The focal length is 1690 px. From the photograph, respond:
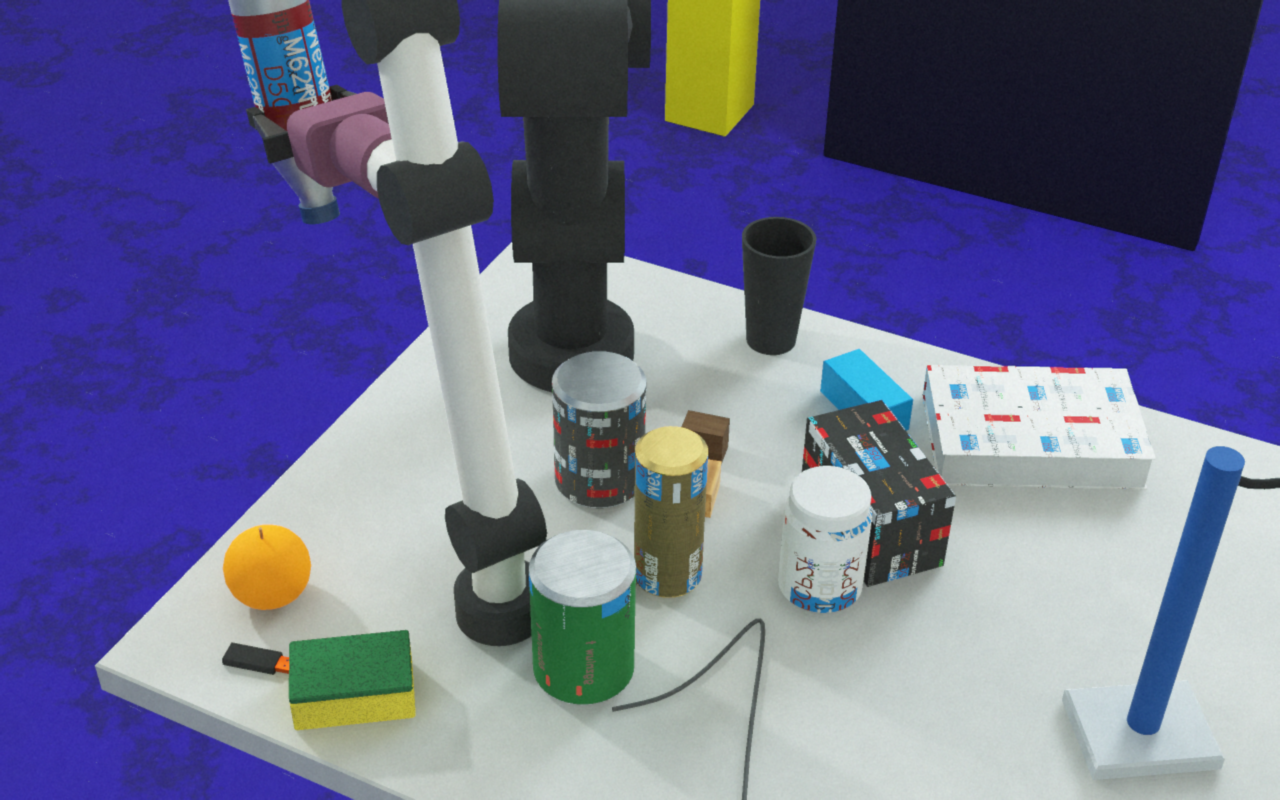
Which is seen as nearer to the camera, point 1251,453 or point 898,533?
point 898,533

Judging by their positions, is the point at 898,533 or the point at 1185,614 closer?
the point at 1185,614

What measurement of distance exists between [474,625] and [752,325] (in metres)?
0.423

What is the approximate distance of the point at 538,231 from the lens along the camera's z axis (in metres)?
1.384

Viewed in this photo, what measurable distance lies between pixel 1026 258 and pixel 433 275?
202.5 centimetres

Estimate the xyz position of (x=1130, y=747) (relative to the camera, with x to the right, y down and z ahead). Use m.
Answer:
(0.339, 0.240, 1.167)

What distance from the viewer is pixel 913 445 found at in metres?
1.317

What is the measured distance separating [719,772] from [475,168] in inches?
17.58

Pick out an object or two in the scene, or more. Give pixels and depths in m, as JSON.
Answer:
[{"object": "jar", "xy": [825, 539], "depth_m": 1.226}, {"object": "sponge", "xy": [351, 680], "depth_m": 1.178}]

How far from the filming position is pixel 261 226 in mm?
3002

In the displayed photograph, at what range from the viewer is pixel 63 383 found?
104.48 inches

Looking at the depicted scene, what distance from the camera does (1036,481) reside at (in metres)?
1.392

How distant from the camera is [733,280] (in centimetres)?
289.2

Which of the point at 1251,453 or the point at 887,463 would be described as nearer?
the point at 887,463

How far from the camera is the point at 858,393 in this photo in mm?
1430

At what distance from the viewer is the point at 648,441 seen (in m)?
1.228

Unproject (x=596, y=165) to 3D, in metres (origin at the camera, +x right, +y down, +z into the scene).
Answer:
(-0.034, -0.184, 1.327)

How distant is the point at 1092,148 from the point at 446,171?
213.4 centimetres
